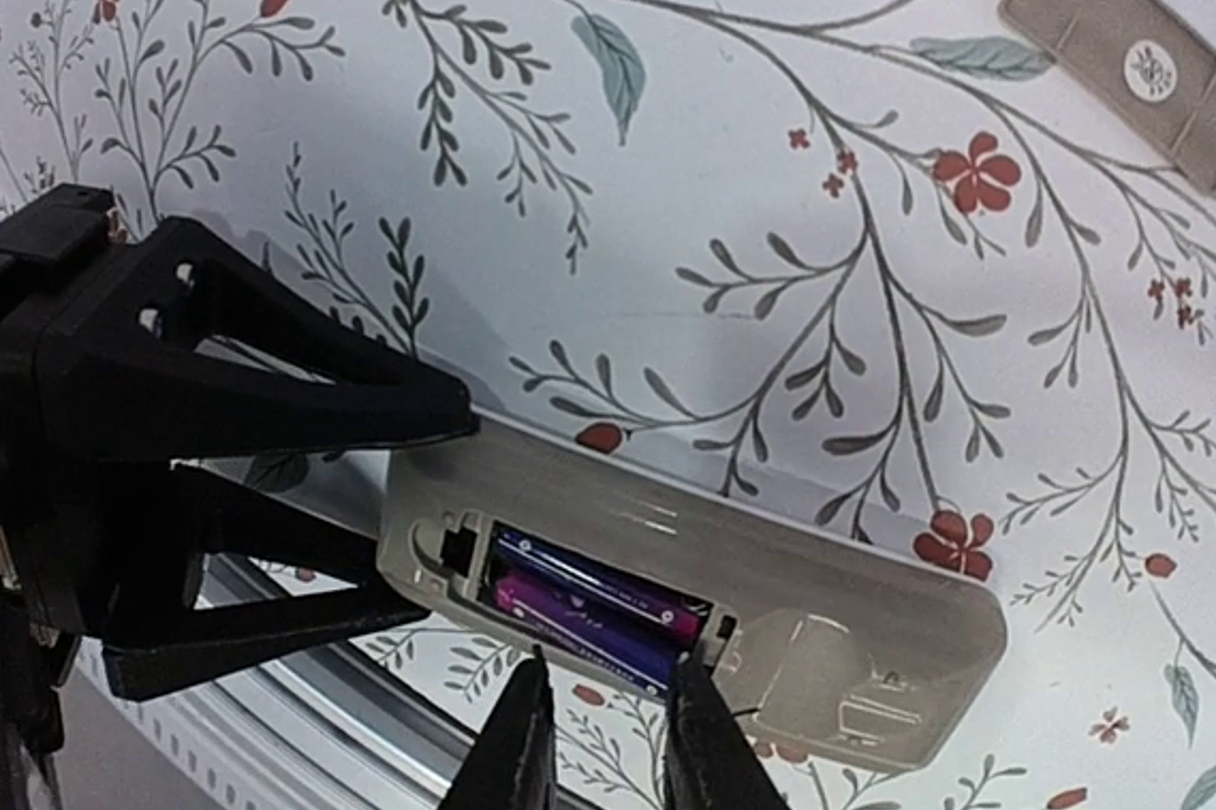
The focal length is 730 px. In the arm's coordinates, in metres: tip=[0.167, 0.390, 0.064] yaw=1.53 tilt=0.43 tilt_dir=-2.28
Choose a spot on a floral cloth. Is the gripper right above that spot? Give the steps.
Floral cloth: at (644, 114)
Where the gripper would land: (674, 561)
Gap right in the image ≈ -0.010 m
Gap up in the image ≈ 0.081 m
Image right, in the arm's axes = (cos(yaw), sin(yaw)) = (cos(1.53), sin(1.53)) = (0.041, 0.999)
Image up, in the arm's axes = (-sin(yaw), cos(yaw)) = (-0.999, 0.041)
Move = gap right · image right + gap up · image up = -0.010 · (0.041, 0.999) + 0.081 · (-0.999, 0.041) = (-0.081, -0.007) m
Goal = tip + move = (0.167, 0.390) + (-0.081, -0.007) = (0.086, 0.383) m
Distance to move = √((-0.081)² + (-0.007)²) = 0.081 m
Lined up (within 0.02 m)? 0.081 ≥ 0.02, so no
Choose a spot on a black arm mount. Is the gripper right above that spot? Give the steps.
Black arm mount: at (65, 370)
Where the gripper would land: (674, 561)
Gap right in the image ≈ -0.080 m
Gap up in the image ≈ 0.045 m
Image right, in the arm's axes = (cos(yaw), sin(yaw)) = (cos(1.53), sin(1.53)) = (0.041, 0.999)
Image up, in the arm's axes = (-sin(yaw), cos(yaw)) = (-0.999, 0.041)
Move = gap right · image right + gap up · image up = -0.080 · (0.041, 0.999) + 0.045 · (-0.999, 0.041) = (-0.048, -0.078) m
Goal = tip + move = (0.167, 0.390) + (-0.048, -0.078) = (0.119, 0.312) m
Distance to move = √((-0.048)² + (-0.078)²) = 0.092 m
Lined up (within 0.02 m)? 0.092 ≥ 0.02, so no
